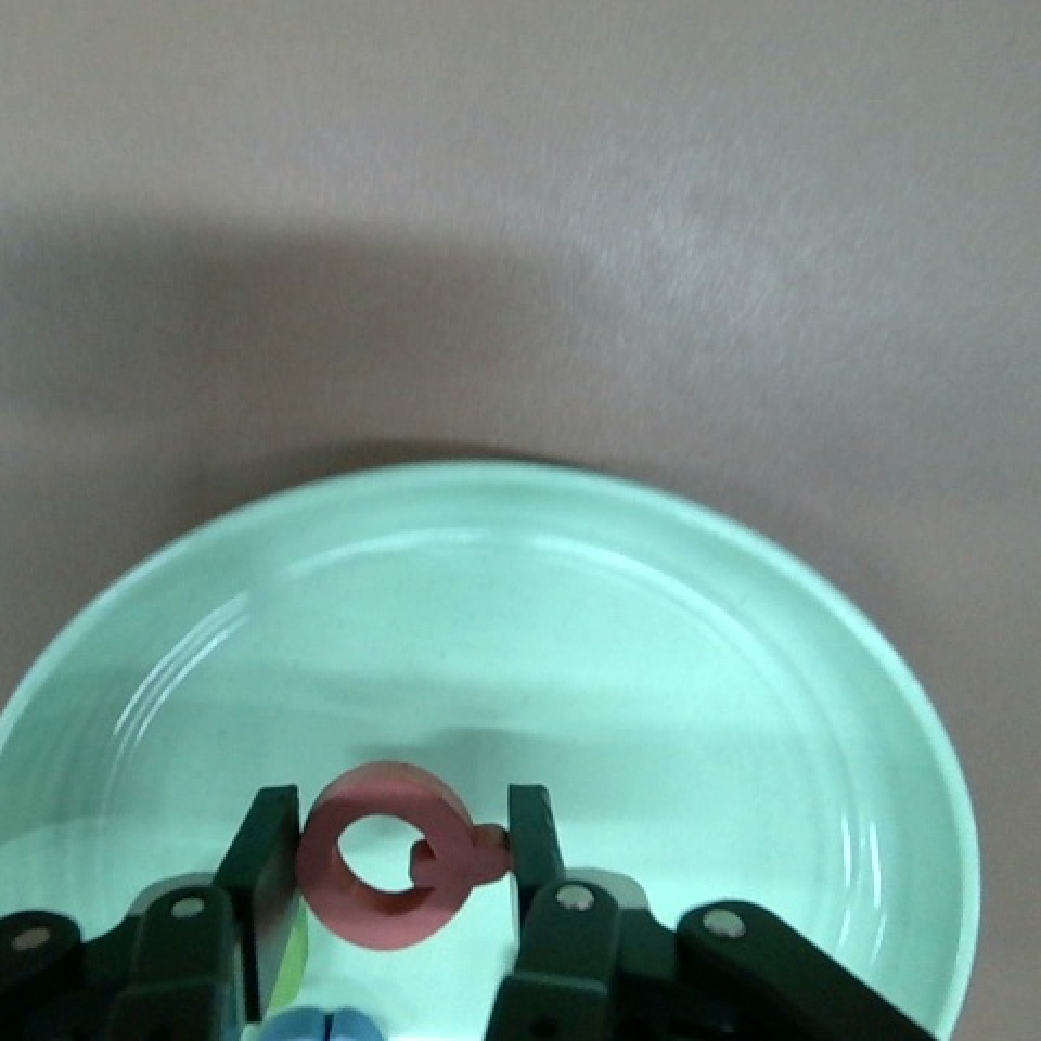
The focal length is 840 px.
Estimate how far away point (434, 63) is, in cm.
14.2
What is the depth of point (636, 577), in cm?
16.0
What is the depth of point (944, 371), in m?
0.156
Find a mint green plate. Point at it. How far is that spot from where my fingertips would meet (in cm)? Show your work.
Where the fingertips would meet: at (401, 829), depth ≈ 16.4 cm
Mint green plate: at (491, 623), depth ≈ 16.5 cm
Forward = object depth - fingertip depth = 16.5 - 16.4 = 0.1 cm
Right of the fingertips ≈ 1.8 cm
Down from the fingertips ≈ -4.0 cm
Straight-line distance = √(forward² + right² + down²) = √(0.1² + 1.8² + (-4.0)²) = 4.4 cm
